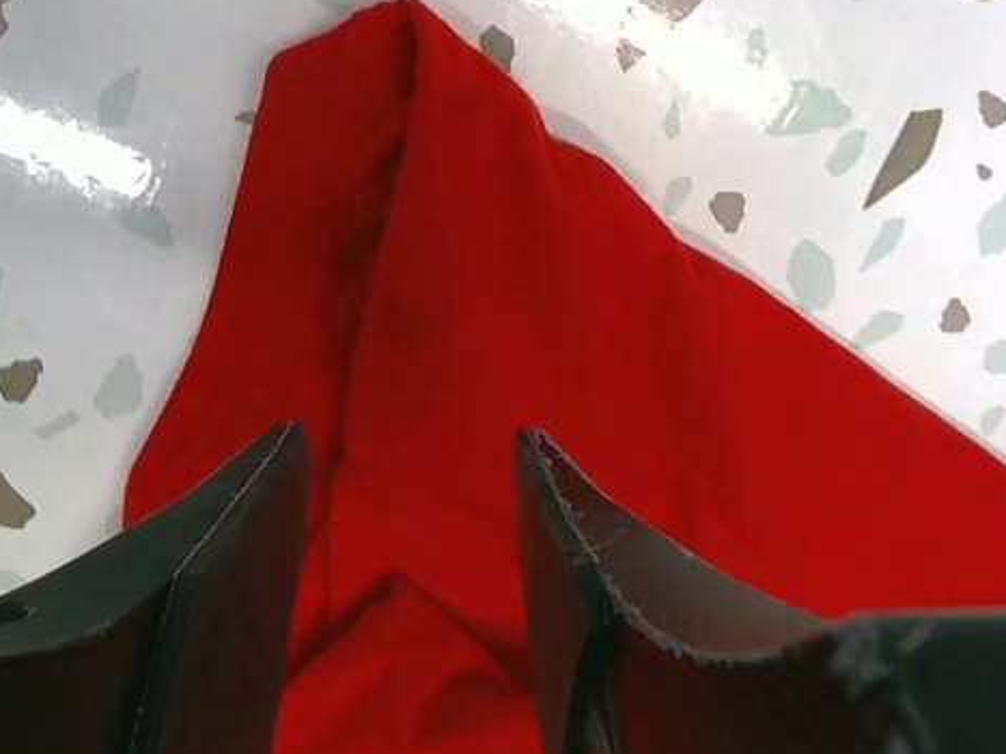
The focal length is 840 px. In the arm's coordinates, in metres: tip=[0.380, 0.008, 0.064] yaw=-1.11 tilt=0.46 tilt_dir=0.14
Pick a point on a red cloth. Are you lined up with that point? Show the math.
Red cloth: at (444, 281)
Where the gripper would land: (386, 337)
Gap right in the picture ~ 0.012 m
Gap up in the picture ~ 0.014 m
Picture right, in the arm's axes = (cos(yaw), sin(yaw)) = (cos(-1.11), sin(-1.11)) = (0.445, -0.896)
Picture up, in the arm's axes = (-sin(yaw), cos(yaw)) = (0.896, 0.445)
Move = gap right * picture right + gap up * picture up = 0.012 * (0.445, -0.896) + 0.014 * (0.896, 0.445) = (0.018, -0.005) m
Goal = tip + move = (0.380, 0.008) + (0.018, -0.005) = (0.398, 0.003) m
Distance to move = sqrt(0.018**2 + (-0.005)**2) = 0.019 m
Lined up (within 0.02 m)? 0.019 < 0.02, so yes
